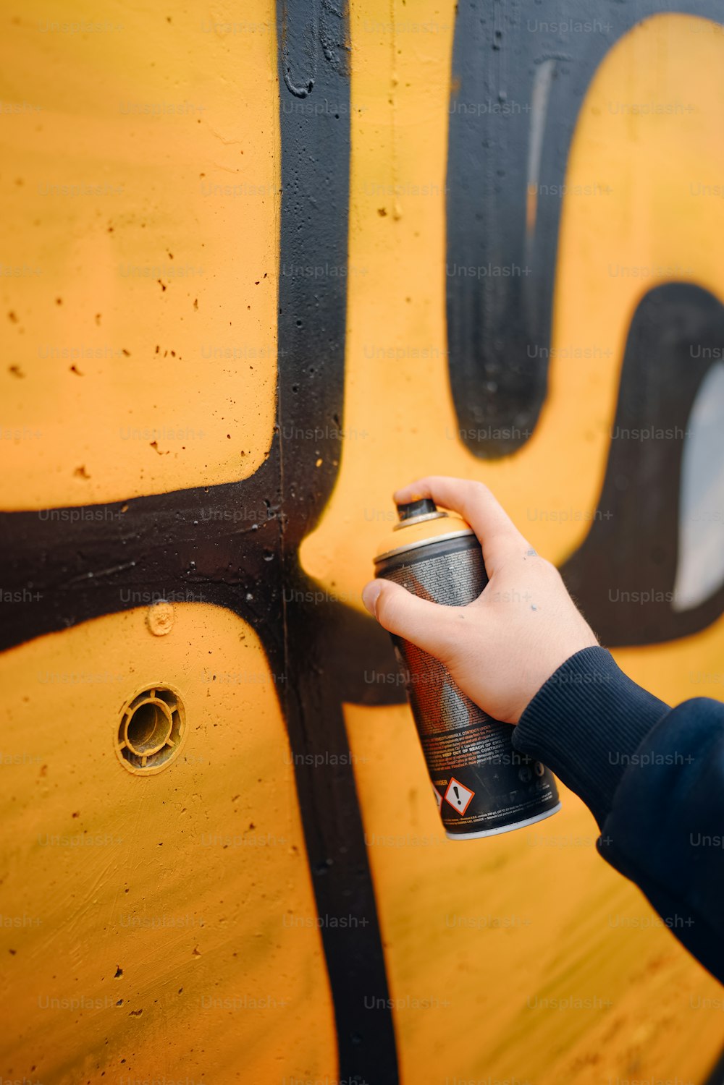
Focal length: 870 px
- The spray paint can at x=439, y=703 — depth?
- Around 48.1 cm
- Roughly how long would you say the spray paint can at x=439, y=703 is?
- Around 19.0 cm
